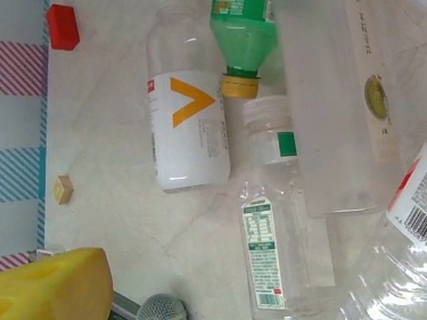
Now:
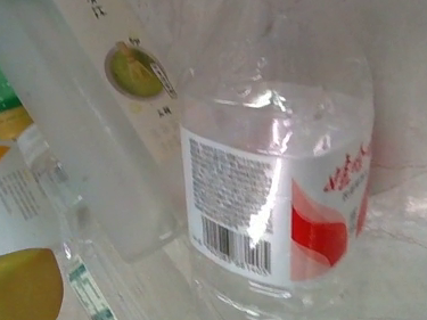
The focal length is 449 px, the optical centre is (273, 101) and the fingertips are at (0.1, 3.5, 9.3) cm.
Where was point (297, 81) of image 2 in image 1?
out of view
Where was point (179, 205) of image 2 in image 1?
[377, 194]
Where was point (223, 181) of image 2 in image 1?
out of view
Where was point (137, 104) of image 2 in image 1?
[373, 119]
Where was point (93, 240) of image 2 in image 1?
[284, 192]
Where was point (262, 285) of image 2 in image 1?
out of view
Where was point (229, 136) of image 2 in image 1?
out of view
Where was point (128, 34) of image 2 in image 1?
[377, 71]
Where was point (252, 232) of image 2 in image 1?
out of view
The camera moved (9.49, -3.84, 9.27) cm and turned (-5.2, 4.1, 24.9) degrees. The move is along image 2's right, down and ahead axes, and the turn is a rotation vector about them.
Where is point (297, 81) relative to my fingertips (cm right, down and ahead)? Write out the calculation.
In image 1: out of view, so can't triangulate
Depth by eye ≈ 13.3 cm
Right of the camera = (x − centre x) × depth ÷ focal length = (297 − 273) × 13.3 ÷ 449 = 0.7 cm
Down from the camera = (y − centre y) × depth ÷ focal length = (81 − 101) × 13.3 ÷ 449 = -0.6 cm
From the fingertips = (right, down, depth) − fingertips = (0.7, -0.6, 13.3) − (0.1, 3.5, 9.3) = (0.6, -4.1, 4.0) cm
Is that point where the fingertips would close? no
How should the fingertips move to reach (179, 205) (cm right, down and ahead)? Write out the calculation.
In image 1: (377, 194)
Lens distortion: small
Without the rotation = (377, 194) rotated by (5.2, -4.1, -24.9) degrees = (364, 108)
Shift in x = 364 − 179 = 185 px
Pixels from centre = 364 − 273 = 91 px
Depth = (focal length × move right − pixels from centre × move ahead) ÷ shift = (449 × 9.49 − 91 × 9.27) ÷ 185 = (4261.01 − 843.57) ÷ 185 = 3417.44 ÷ 185 = 18.5 cm
Right of the camera = (x − centre x) × depth ÷ focal length = (179 − 273) × 18.5 ÷ 449 = -3.9 cm
Down from the camera = (y − centre y) × depth ÷ focal length = (205 − 101) × 18.5 ÷ 449 = 4.3 cm
From the fingertips = (right, down, depth) − fingertips = (-3.9, 4.3, 18.5) − (0.1, 3.5, 9.3) = (-4.0, 0.8, 9.2) cm
Is that point where the fingertips would close? no
